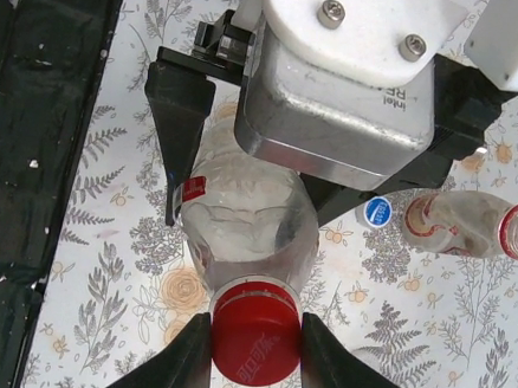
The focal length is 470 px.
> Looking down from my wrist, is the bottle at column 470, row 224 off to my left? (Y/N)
N
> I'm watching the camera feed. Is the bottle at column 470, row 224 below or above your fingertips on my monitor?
above
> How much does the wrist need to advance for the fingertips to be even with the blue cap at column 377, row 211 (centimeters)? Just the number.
22.8
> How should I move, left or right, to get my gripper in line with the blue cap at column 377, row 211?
right
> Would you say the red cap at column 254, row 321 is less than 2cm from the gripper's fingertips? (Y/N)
Y
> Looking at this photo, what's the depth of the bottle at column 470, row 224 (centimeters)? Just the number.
35.7
